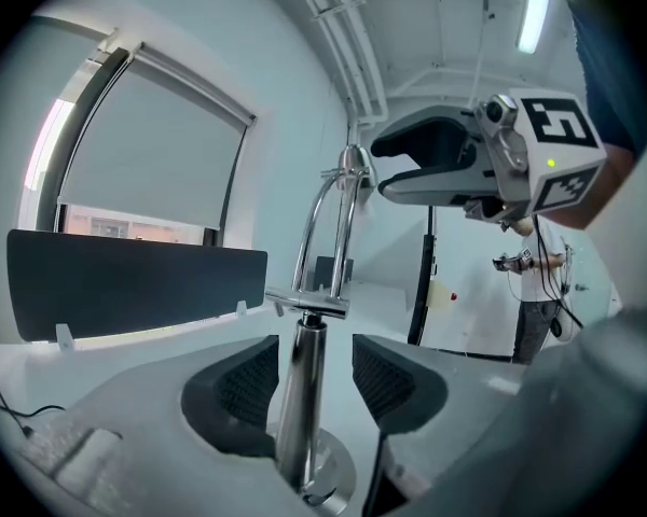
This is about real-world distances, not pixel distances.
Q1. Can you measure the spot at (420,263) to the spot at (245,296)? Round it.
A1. Approx. 164 centimetres

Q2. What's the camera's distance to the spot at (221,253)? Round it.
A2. Approx. 48 centimetres

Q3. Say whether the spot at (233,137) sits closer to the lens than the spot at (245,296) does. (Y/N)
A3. N

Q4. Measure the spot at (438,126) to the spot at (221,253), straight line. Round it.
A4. Approx. 59 centimetres

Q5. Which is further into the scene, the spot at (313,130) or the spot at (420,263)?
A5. The spot at (420,263)

